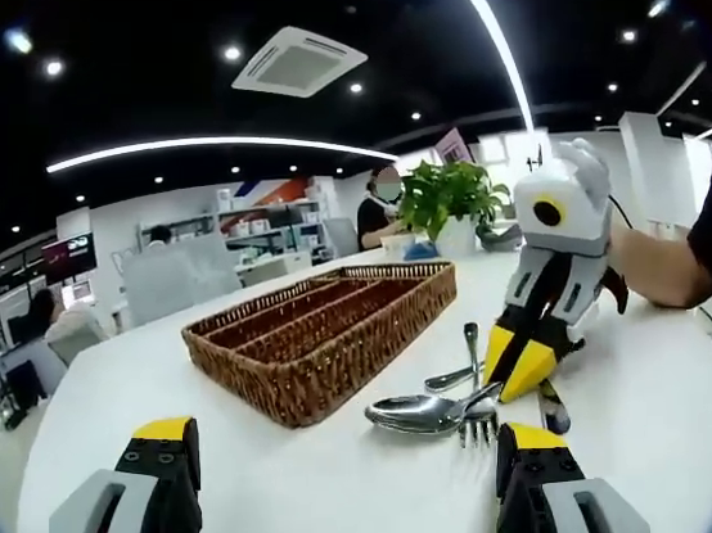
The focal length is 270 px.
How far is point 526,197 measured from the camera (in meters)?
0.170

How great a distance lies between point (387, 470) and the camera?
11.5cm

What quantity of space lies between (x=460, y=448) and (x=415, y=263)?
36.0cm

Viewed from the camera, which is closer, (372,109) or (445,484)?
(445,484)

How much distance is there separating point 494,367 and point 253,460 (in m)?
0.173

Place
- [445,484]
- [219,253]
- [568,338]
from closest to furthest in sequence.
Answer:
1. [445,484]
2. [568,338]
3. [219,253]

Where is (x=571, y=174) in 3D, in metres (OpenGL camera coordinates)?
(0.149, 0.069, -0.137)

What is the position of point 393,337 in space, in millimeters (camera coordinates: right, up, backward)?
(36, -66, -249)

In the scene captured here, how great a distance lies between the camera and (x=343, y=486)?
0.350ft

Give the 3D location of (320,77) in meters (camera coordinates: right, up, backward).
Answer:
(-0.319, 1.800, -2.100)

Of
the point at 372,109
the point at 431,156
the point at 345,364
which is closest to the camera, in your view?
the point at 345,364

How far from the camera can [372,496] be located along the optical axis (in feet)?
0.318

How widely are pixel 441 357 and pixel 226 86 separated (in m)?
3.057

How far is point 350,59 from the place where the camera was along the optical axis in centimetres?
190.2

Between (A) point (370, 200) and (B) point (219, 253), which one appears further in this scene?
(A) point (370, 200)

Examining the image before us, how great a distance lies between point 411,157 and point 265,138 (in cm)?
277.9

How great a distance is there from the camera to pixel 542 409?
0.122 meters

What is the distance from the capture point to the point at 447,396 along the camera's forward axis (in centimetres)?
17.2

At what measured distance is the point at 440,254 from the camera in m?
0.863

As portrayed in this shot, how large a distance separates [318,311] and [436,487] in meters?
0.222

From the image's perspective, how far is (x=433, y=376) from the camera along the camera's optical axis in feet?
0.648

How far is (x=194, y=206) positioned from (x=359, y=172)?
3184 millimetres
